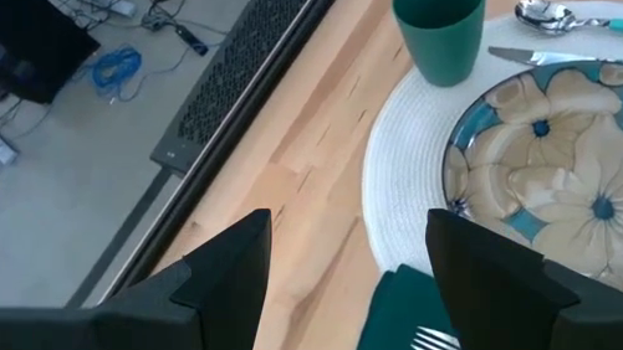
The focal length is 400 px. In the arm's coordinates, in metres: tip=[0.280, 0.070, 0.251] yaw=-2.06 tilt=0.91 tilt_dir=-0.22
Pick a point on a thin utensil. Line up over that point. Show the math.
Thin utensil: at (437, 345)
Where the gripper would land: (434, 331)
Gap right in the picture ≈ 0.001 m
Gap up in the picture ≈ -0.010 m
Picture right, in the arm's axes = (cos(yaw), sin(yaw)) = (cos(-2.06), sin(-2.06)) = (-0.470, -0.883)
Picture up, in the arm's axes = (-sin(yaw), cos(yaw)) = (0.883, -0.470)
Move = gap right × picture right + gap up × picture up = 0.001 × (-0.470, -0.883) + (-0.010) × (0.883, -0.470) = (-0.009, 0.004) m
Target = tip + move = (0.280, 0.070) + (-0.009, 0.004) = (0.271, 0.074) m
Distance to move = √((-0.009)² + 0.004²) = 0.010 m
Lined up before the move (within 0.02 m)? 0.010 < 0.02, so yes
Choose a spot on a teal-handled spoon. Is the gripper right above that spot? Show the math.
Teal-handled spoon: at (547, 16)
Where the gripper would land: (434, 331)
Gap right in the picture ≈ 0.156 m
Gap up in the picture ≈ 0.287 m
Picture right, in the arm's axes = (cos(yaw), sin(yaw)) = (cos(-2.06), sin(-2.06)) = (-0.470, -0.883)
Picture up, in the arm's axes = (-sin(yaw), cos(yaw)) = (0.883, -0.470)
Move = gap right × picture right + gap up × picture up = 0.156 × (-0.470, -0.883) + 0.287 × (0.883, -0.470) = (0.180, -0.273) m
Target = tip + move = (0.280, 0.070) + (0.180, -0.273) = (0.460, -0.203) m
Distance to move = √(0.180² + (-0.273)²) = 0.327 m
Lined up (within 0.02 m)? 0.327 ≥ 0.02, so no
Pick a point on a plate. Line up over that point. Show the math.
Plate: at (577, 153)
Where the gripper would land: (434, 331)
Gap right in the picture ≈ 0.138 m
Gap up in the picture ≈ 0.132 m
Picture right, in the arm's axes = (cos(yaw), sin(yaw)) = (cos(-2.06), sin(-2.06)) = (-0.470, -0.883)
Picture up, in the arm's axes = (-sin(yaw), cos(yaw)) = (0.883, -0.470)
Move = gap right × picture right + gap up × picture up = 0.138 × (-0.470, -0.883) + 0.132 × (0.883, -0.470) = (0.052, -0.184) m
Target = tip + move = (0.280, 0.070) + (0.052, -0.184) = (0.332, -0.114) m
Distance to move = √(0.052² + (-0.184)²) = 0.191 m
Lined up before the move (within 0.02 m)? 0.191 ≥ 0.02, so no
